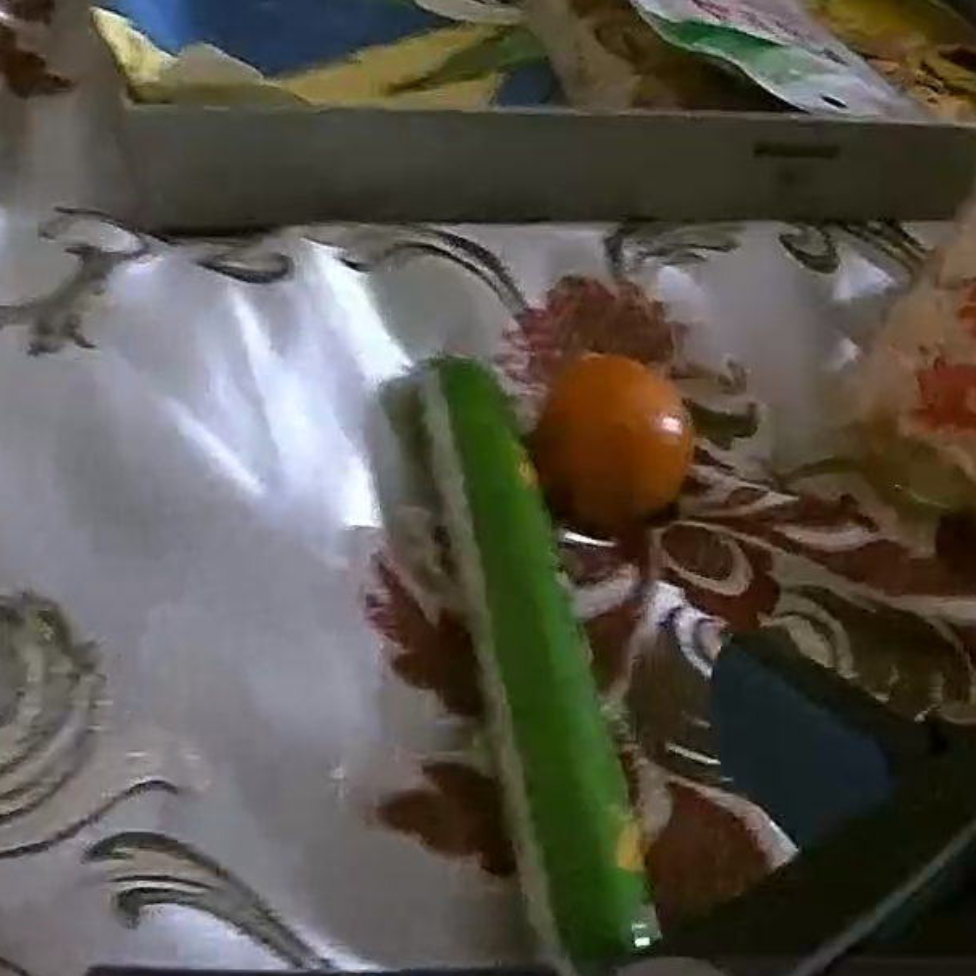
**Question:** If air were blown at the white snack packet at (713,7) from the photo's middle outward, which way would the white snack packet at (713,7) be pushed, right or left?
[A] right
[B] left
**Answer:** A

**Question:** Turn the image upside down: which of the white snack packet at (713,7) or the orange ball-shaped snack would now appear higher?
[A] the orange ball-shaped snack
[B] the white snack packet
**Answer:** A

